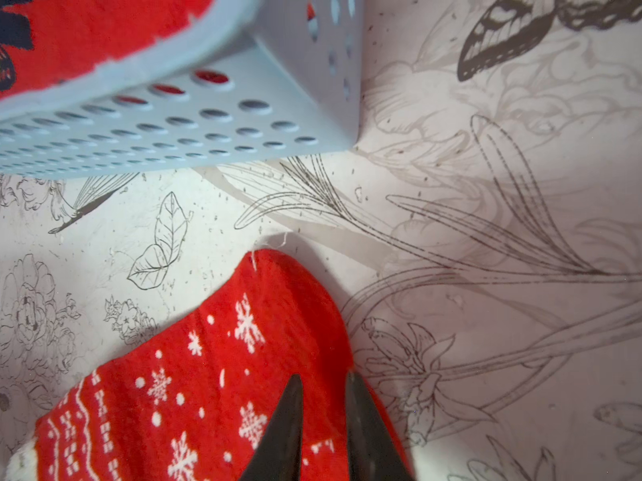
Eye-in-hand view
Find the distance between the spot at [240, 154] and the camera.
12.7 centimetres
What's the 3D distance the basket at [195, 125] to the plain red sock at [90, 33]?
10.4 centimetres
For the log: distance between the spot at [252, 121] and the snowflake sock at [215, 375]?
11.2 centimetres
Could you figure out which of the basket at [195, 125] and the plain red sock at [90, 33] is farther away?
the plain red sock
